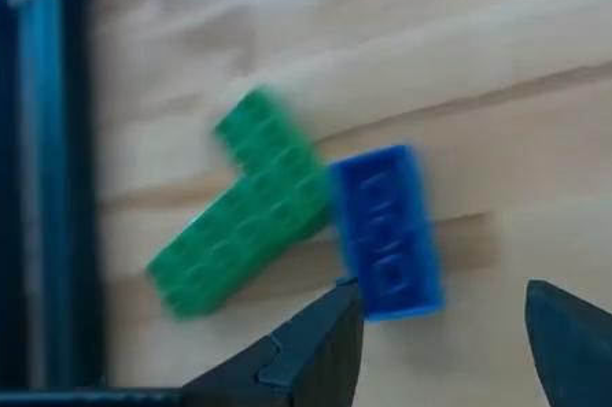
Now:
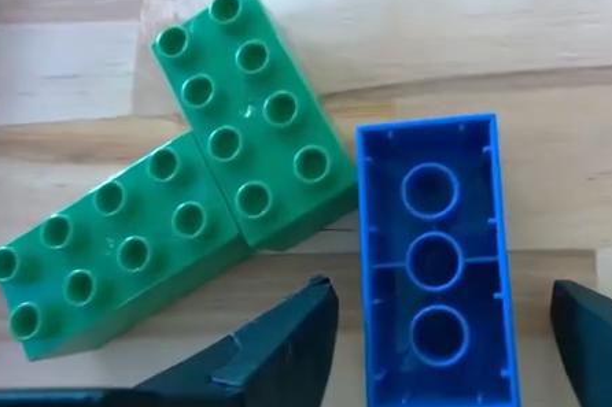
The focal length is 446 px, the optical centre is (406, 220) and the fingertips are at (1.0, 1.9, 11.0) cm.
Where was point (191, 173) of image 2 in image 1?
[244, 203]
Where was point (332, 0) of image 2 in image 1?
[314, 80]
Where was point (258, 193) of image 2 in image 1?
[282, 210]
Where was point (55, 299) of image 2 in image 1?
[183, 287]
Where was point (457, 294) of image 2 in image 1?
[400, 251]
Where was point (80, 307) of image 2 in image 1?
[197, 290]
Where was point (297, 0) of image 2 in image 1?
[293, 83]
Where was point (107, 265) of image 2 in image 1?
[207, 262]
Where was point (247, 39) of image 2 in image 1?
[264, 120]
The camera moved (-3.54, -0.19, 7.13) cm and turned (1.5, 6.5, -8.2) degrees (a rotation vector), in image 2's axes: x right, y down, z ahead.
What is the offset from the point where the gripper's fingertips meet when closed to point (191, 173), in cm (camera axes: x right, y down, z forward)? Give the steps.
Same point in image 1: (244, 203)
Lens distortion: small, but the parallax is too slight for a reliable depth
Depth by eye ≈ 10.8 cm
Right of the camera = (x - centre x) × depth / focal length = (191 - 406) × 10.8 / 446 = -5.2 cm
Down from the camera = (y - centre y) × depth / focal length = (173 - 220) × 10.8 / 446 = -1.1 cm
Offset = (right, down, depth) - fingertips = (-5.2, -1.1, 10.8) - (1.0, 1.9, 11.0) = (-6.2, -3.0, -0.2) cm
Is that point where the fingertips would close? no
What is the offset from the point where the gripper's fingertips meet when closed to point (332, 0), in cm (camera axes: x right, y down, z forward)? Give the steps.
Same point in image 1: (314, 80)
Lens distortion: small
With the camera's turn undone = (314, 80) rotated by (-1.5, -6.5, 8.2) degrees = (282, 73)
Parallax in y = 73 - 0 = 73 px
Pixels from centre = 73 - 220 = -147 px
Depth = (focal length × move down - pixels from centre × move ahead) / parallax = (446 × (-0.19) - (-147) × 7.13) / 73 = (-84.74 - (-1048.11)) / 73 = 963.37 / 73 = 13.2 cm
Right of the camera = (x - centre x) × depth / focal length = (332 - 406) × 13.2 / 446 = -2.2 cm
Down from the camera = (y - centre y) × depth / focal length = (0 - 220) × 13.2 / 446 = -6.5 cm
Offset = (right, down, depth) - fingertips = (-2.2, -6.5, 13.2) - (1.0, 1.9, 11.0) = (-3.2, -8.4, 2.2) cm
Is that point where the fingertips would close? no
